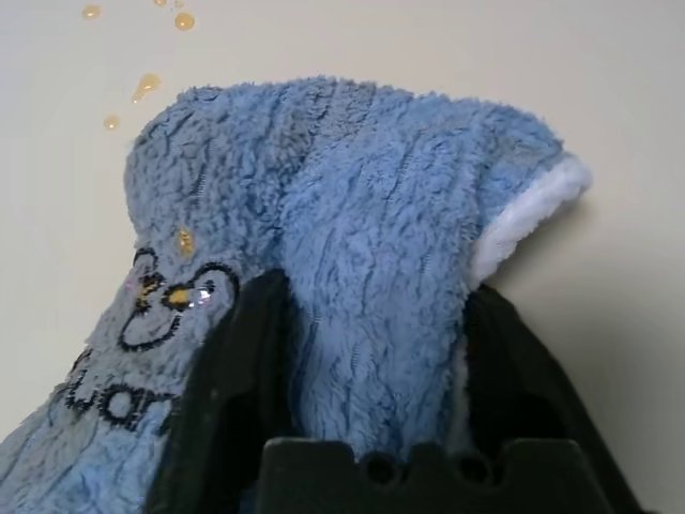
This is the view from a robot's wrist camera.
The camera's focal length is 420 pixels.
Input: Hey, which is nearer the camera, the surface at (563, 424) or the surface at (387, 254)?
Output: surface at (563, 424)
Input: What is the distance between the camera and the surface at (119, 66)? Answer in inches. Digits only.
Output: 6.0
Input: What's the depth to the surface at (659, 357)? Answer in inches. Digits only.
Output: 3.9
Input: Less than 5 inches between the lens and the surface at (442, 238)? (yes/no)
Output: Yes
Input: is the surface at (557, 401) further away than 1 inch from cam
(yes/no)
Output: Yes
Input: how far away is the surface at (119, 66) from the surface at (659, 357)
Answer in inches. Digits only.
Output: 7.4
Input: Give me the depth of the surface at (504, 265). Answer in inches. Digits only.
Output: 4.5
